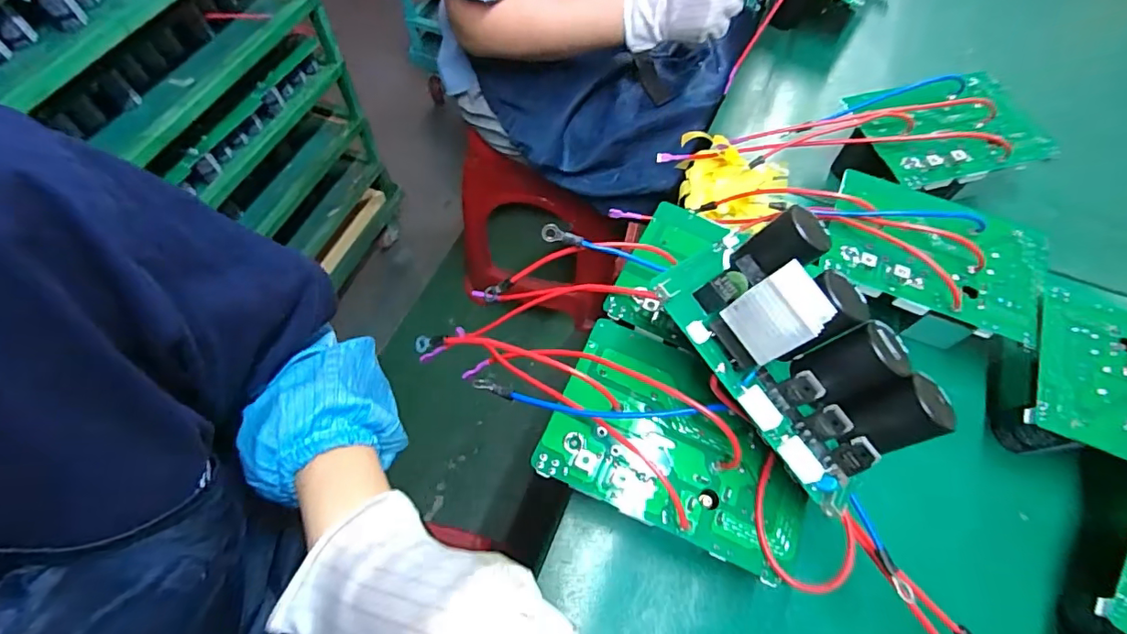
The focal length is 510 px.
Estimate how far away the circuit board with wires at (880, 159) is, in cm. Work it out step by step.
Edges: (737, 145), (1002, 87)
Actual size: about 23.9 cm
Size in the image = sqrt((1002 - 737)^2 + (145 - 87)^2) = 271 px
Depth = focal length * actual size / size in the image = 510 * 23.9 / 271 = 45.0 cm
